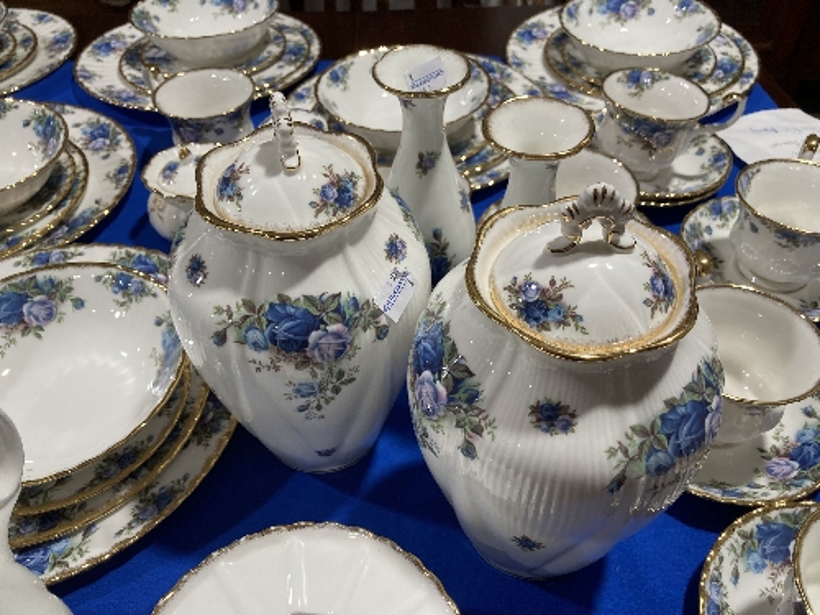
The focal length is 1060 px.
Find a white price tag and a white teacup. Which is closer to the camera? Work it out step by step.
White price tag: at (396, 294), depth ≈ 61.5 cm
White teacup: at (653, 118), depth ≈ 82.2 cm
Depths: 61.5 < 82.2
Closer to the camera: white price tag
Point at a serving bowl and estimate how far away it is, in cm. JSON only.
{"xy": [382, 105], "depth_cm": 94.2}
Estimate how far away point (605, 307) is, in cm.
53.1
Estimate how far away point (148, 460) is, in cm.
67.2
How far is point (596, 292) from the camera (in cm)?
53.4
